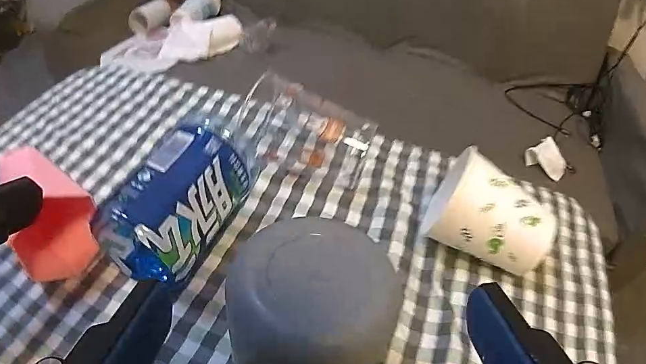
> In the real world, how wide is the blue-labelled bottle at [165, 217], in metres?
Roughly 0.063 metres.
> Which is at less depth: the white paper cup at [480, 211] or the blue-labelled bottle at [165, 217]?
The blue-labelled bottle.
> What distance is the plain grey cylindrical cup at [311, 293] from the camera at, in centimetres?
Roughly 14.5 centimetres.
